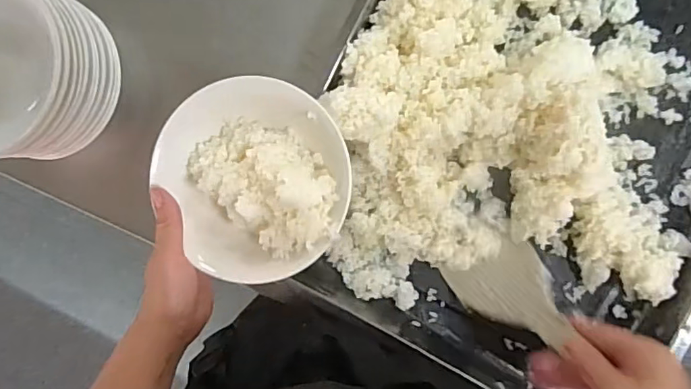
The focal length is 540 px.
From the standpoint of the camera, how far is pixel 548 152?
497 millimetres

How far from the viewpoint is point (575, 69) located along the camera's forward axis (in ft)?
1.62

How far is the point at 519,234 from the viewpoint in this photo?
1.763ft

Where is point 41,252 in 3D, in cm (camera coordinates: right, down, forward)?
(-86.9, 16.5, 147.6)

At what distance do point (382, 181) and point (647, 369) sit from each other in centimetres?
26.5

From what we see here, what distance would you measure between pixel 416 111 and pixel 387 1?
0.371 ft

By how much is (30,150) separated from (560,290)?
0.53 meters

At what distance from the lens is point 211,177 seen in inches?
17.42

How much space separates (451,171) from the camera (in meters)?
0.55

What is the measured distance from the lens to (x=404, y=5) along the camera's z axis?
525 mm

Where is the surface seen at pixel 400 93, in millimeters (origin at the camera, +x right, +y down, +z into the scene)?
(51, -98, 528)

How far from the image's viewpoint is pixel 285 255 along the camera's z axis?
457mm

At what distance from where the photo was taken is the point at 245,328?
0.54 metres

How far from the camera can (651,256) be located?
1.654 ft

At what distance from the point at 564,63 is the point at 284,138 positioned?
25.1 cm

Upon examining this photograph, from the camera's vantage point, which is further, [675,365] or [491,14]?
[491,14]

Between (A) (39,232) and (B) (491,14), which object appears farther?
(A) (39,232)

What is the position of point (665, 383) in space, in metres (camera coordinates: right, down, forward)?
(0.217, 0.130, 0.399)

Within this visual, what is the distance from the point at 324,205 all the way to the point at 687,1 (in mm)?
397

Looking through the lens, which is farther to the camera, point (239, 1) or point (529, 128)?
point (239, 1)

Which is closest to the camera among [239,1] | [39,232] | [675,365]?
[675,365]

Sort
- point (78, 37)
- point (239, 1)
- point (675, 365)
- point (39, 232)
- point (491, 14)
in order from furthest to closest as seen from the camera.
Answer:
point (39, 232) → point (239, 1) → point (491, 14) → point (78, 37) → point (675, 365)

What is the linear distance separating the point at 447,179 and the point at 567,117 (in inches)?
4.93
